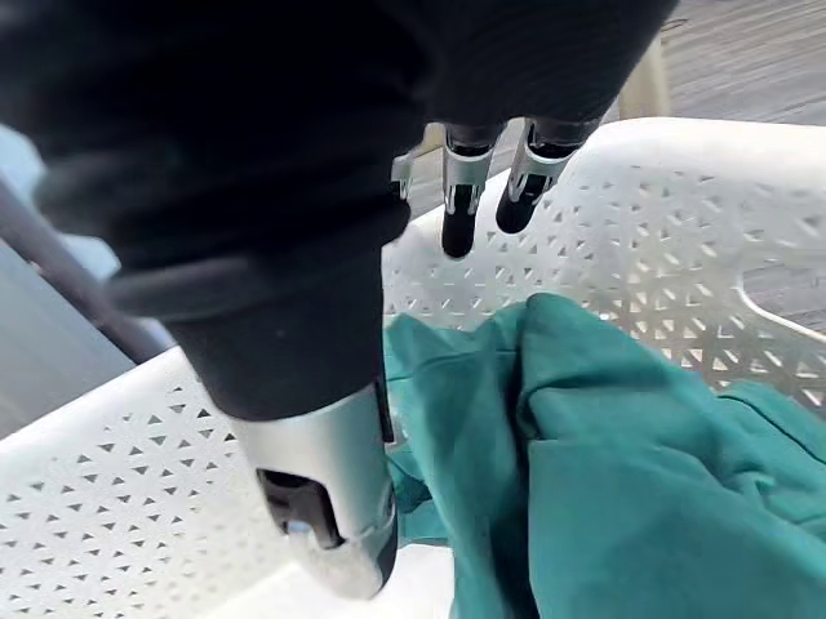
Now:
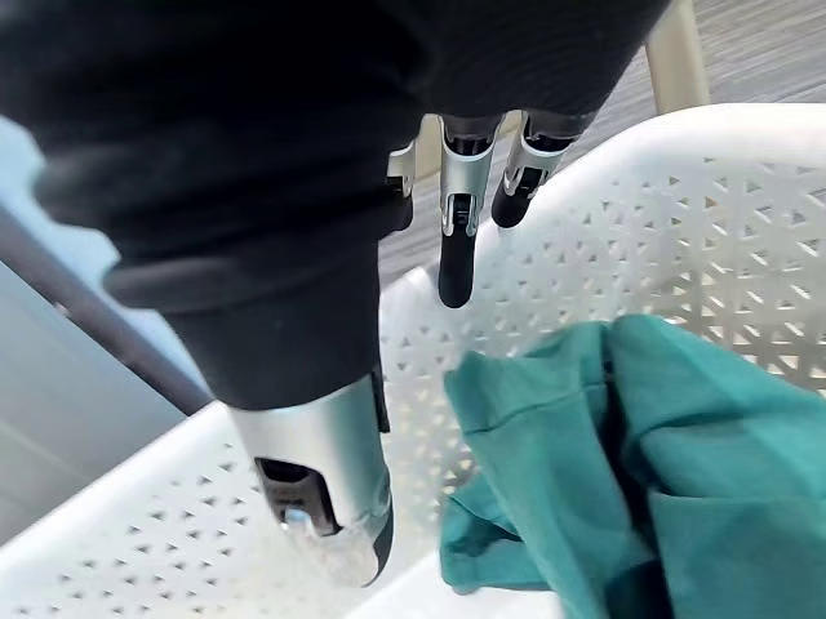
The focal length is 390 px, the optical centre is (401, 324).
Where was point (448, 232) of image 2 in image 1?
moved
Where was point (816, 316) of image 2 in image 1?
[716, 312]
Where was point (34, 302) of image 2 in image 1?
[8, 258]
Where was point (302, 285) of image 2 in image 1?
on the gripper
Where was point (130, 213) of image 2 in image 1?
on the gripper
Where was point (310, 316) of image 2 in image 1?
on the gripper
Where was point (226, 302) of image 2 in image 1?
on the gripper
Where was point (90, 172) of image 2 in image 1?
on the gripper
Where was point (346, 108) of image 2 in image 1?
on the gripper
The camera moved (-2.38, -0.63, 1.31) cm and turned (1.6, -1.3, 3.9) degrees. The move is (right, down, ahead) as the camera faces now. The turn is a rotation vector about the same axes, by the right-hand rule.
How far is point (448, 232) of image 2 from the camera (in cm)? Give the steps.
In image 1: it moved, so can't triangulate
Estimated depth ≈ 13.9 cm
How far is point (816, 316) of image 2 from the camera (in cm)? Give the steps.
In image 1: (716, 312)
Lens distortion: small
Corrected for the turn = (716, 312) rotated by (-1.6, 1.3, -3.9) degrees = (729, 301)
Parallax in x = 729 − 816 = -87 px
Pixels from centre = 729 − 401 = 328 px
Depth = (focal length × move right − pixels from centre × move ahead) / parallax = (390 × (-2.38) − 328 × 1.31) / (-87) = (-928.2 − 429.68) / (-87) = -1357.88 / (-87) = 15.6 cm
